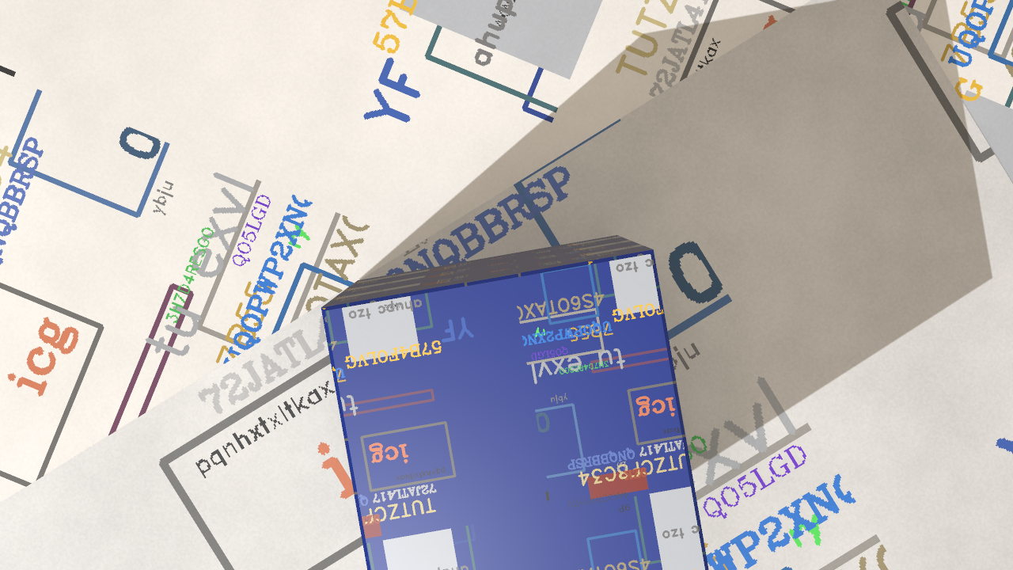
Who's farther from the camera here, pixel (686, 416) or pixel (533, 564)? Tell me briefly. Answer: Pixel (686, 416) is farther.
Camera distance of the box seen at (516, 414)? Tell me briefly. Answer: Depth: 66.1 cm.
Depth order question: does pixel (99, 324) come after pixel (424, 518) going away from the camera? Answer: yes
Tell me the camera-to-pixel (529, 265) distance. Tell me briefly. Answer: Depth: 70.3 cm.
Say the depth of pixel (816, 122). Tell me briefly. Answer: That's 84.7 cm.
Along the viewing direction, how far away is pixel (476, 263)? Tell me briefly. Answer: The camera is 80.7 cm from pixel (476, 263).
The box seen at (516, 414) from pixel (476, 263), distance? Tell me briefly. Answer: Approximately 15.0 cm.
